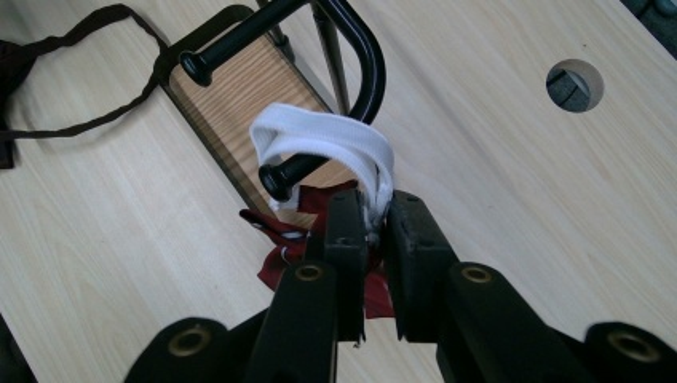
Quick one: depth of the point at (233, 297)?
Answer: 28.9 cm from the camera.
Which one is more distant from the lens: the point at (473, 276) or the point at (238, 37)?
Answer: The farther one is the point at (238, 37).
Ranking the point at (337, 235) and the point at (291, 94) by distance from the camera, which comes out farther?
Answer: Farther: the point at (291, 94)
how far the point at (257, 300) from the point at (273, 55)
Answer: Just about 21.2 cm.
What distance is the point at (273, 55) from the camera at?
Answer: The depth is 30.5 cm.
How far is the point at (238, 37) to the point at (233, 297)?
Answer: Straight line: 23.4 cm.
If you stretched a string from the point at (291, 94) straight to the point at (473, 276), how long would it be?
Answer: The distance is about 26.1 cm.
